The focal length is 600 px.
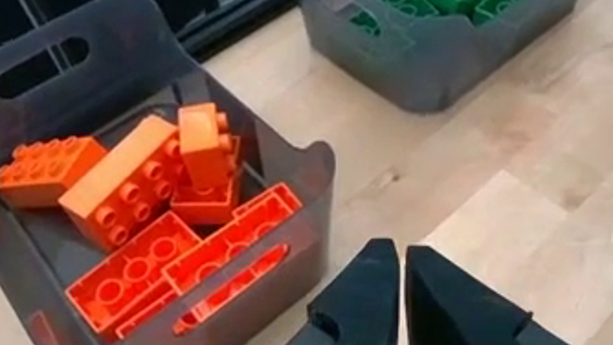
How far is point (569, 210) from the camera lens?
0.318 meters

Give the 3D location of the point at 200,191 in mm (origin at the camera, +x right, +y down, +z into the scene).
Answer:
(-55, 10, 318)

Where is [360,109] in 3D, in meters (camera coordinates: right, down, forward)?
(0.036, -0.041, 0.383)

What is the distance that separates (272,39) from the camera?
0.435m

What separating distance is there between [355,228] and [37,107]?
201 mm

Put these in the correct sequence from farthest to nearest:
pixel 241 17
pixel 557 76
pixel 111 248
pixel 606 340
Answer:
pixel 241 17
pixel 557 76
pixel 111 248
pixel 606 340

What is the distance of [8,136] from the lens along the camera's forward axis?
35.8 cm

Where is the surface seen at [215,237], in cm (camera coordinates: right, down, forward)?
(-4.1, 3.0, 27.5)

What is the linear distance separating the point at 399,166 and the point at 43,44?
0.213m

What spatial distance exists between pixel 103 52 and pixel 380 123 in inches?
6.84

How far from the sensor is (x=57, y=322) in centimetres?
29.6

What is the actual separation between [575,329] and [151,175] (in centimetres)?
22.0

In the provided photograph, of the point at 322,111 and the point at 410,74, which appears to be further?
the point at 322,111

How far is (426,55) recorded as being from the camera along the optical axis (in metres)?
0.331

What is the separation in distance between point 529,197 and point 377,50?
12.3cm

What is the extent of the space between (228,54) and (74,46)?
10.8 centimetres

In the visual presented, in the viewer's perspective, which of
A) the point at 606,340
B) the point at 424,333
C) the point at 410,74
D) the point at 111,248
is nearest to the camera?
the point at 424,333

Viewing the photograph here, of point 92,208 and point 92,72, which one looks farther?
point 92,72

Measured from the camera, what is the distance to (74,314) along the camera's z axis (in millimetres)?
305

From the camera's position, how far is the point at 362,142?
367mm

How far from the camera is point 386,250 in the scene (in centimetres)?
10.0

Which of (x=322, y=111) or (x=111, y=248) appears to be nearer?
(x=111, y=248)

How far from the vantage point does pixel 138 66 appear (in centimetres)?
38.1
